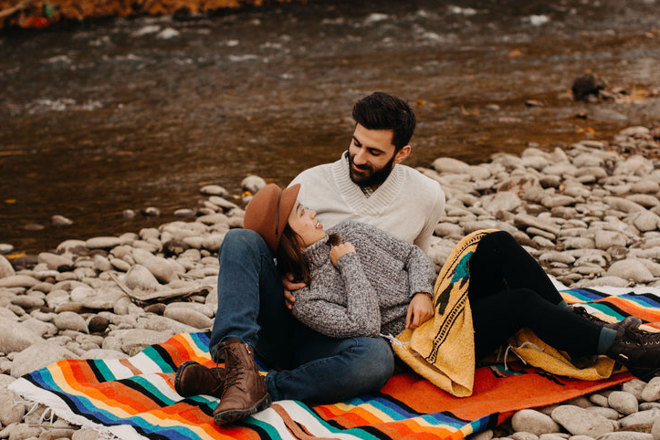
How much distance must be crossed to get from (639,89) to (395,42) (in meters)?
6.09

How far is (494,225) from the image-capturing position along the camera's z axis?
5.30m

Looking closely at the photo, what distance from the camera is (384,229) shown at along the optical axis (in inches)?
132

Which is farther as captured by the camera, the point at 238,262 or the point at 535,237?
the point at 535,237

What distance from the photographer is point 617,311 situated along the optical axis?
11.6 feet

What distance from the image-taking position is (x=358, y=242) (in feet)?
10.6

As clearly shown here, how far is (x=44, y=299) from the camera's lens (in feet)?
14.9

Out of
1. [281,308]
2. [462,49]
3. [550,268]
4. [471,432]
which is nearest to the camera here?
[471,432]

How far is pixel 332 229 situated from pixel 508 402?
1.06 metres

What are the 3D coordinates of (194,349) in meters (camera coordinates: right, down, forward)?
(-0.63, 0.60, 3.50)

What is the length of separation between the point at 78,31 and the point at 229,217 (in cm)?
1327

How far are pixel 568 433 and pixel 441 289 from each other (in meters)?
0.80

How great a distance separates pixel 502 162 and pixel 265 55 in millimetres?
8322

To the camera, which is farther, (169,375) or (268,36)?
(268,36)

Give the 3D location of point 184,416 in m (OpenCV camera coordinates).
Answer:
(-0.54, 0.73, 2.77)

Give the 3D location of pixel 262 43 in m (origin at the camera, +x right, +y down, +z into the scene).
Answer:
(-1.38, -3.62, 15.57)

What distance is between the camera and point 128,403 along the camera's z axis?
9.64 feet

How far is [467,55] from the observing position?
13.8 metres

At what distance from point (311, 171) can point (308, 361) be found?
36.1 inches

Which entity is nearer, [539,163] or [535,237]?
[535,237]

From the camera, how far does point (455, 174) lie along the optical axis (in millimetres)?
6805

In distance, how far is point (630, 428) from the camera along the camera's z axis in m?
2.58

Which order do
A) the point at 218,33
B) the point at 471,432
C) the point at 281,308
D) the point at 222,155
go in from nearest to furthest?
the point at 471,432, the point at 281,308, the point at 222,155, the point at 218,33
